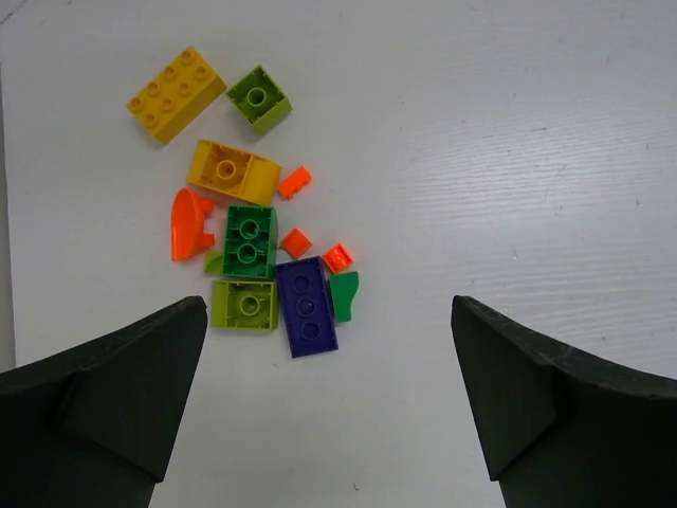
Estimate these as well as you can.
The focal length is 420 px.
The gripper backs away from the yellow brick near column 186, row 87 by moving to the right.
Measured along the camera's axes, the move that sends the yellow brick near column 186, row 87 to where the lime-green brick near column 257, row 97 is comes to 2.0 inches right, 0.3 inches down and 0.0 inches forward.
